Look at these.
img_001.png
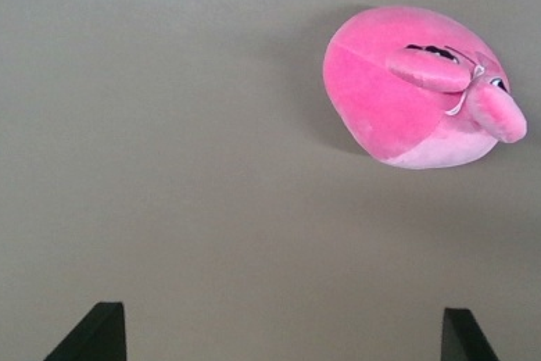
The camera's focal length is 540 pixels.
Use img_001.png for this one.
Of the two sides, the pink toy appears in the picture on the right.
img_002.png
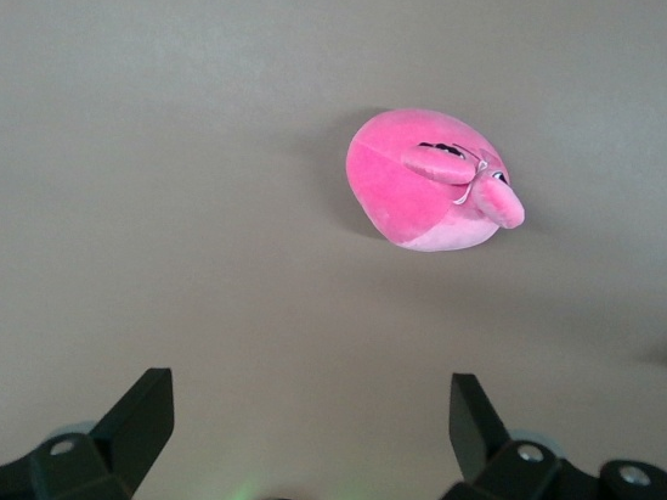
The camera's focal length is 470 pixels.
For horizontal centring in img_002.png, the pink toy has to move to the left.
